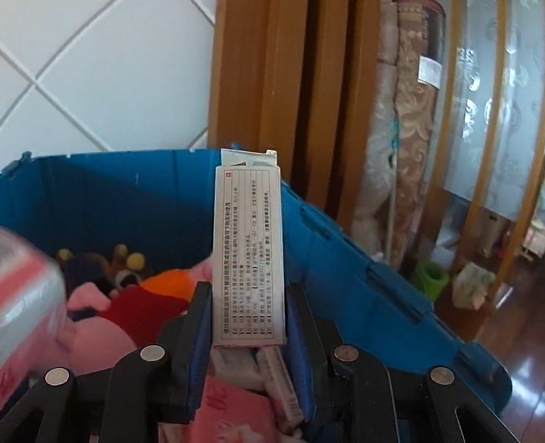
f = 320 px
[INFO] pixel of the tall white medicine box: column 249, row 238
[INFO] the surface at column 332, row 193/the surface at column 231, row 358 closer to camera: The surface at column 231, row 358
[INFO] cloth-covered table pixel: No cloth-covered table in this image
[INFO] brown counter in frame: No
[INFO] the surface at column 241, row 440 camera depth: 22.7 cm
